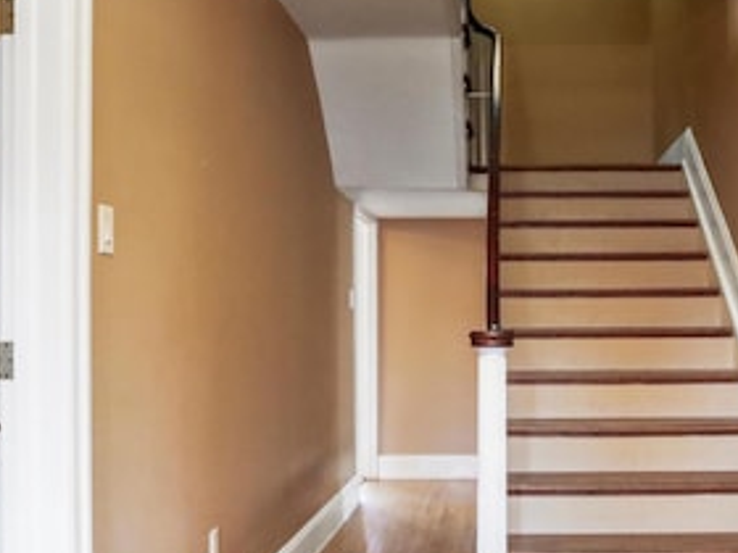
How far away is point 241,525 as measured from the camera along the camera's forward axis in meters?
3.23

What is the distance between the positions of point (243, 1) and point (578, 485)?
80.3 inches

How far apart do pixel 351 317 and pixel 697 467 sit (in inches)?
108

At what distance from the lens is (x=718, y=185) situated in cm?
421

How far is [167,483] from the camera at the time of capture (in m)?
2.56

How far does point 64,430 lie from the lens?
1.99 m

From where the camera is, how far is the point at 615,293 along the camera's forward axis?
4.16 metres

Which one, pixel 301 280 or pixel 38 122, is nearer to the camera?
pixel 38 122

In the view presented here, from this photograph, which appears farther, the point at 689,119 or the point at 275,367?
the point at 689,119

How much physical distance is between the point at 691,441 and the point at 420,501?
8.38 feet

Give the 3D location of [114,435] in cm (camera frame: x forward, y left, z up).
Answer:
(224, 58, -37)

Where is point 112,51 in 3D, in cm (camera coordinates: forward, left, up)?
(223, 57, 52)

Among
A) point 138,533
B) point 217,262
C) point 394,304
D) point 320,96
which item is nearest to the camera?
point 138,533

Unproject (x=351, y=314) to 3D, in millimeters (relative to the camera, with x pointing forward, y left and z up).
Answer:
(5633, 83, -235)

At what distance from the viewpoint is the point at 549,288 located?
4402mm

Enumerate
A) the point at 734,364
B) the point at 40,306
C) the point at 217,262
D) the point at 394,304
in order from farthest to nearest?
the point at 394,304 → the point at 734,364 → the point at 217,262 → the point at 40,306

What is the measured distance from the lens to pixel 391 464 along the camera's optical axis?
6.39 metres

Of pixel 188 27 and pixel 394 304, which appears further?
pixel 394 304

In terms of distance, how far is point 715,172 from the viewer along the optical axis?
4266mm

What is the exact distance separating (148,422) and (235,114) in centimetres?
117

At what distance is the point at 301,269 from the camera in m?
4.18

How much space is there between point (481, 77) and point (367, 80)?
866mm

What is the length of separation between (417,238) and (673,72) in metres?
2.07
